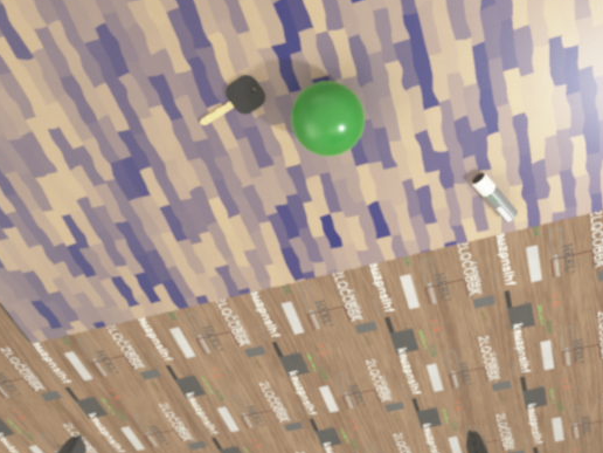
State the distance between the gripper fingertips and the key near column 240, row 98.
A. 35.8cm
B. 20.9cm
A
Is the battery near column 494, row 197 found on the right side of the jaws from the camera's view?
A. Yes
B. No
A
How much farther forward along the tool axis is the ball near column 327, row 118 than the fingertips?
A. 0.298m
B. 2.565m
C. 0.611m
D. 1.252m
A
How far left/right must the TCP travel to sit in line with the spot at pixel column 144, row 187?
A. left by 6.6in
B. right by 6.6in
A
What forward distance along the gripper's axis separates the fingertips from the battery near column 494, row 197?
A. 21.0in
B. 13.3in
B
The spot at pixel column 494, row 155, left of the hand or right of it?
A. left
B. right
B
